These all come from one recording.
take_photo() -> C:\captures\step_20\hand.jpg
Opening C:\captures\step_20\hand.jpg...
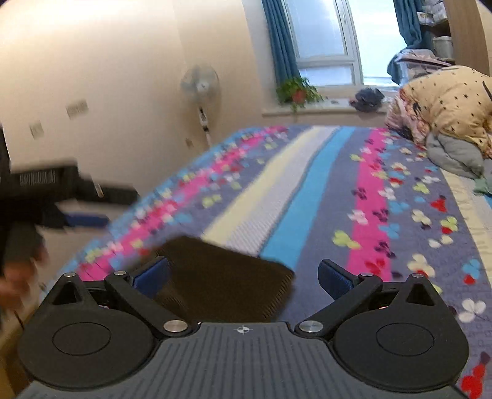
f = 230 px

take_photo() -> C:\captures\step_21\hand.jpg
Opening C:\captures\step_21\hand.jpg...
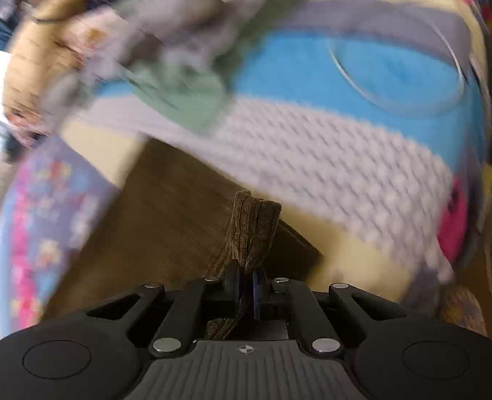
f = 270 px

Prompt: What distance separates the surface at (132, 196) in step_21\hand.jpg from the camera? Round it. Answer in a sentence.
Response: The distance between the lens and the surface at (132, 196) in step_21\hand.jpg is 1 ft.

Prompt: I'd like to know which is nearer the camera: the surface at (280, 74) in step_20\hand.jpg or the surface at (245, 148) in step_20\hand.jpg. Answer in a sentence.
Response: Between the surface at (280, 74) in step_20\hand.jpg and the surface at (245, 148) in step_20\hand.jpg, the one more in the foreground is the surface at (245, 148) in step_20\hand.jpg.

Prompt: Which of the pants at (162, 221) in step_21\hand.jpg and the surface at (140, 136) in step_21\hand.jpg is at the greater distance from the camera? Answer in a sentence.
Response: Checking the pants at (162, 221) in step_21\hand.jpg against the surface at (140, 136) in step_21\hand.jpg, the farther from the camera turns out to be the surface at (140, 136) in step_21\hand.jpg.

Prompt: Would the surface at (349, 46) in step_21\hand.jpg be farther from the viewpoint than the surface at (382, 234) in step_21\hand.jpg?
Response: Yes

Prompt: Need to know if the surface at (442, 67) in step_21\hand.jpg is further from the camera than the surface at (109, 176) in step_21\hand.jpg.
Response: No

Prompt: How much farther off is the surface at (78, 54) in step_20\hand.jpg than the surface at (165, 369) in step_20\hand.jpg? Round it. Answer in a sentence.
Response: Relative to the surface at (165, 369) in step_20\hand.jpg, the surface at (78, 54) in step_20\hand.jpg is further back by 4 ft.

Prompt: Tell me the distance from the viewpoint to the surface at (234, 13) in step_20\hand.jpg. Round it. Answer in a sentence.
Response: The image puts the surface at (234, 13) in step_20\hand.jpg at a depth of 5 ft.

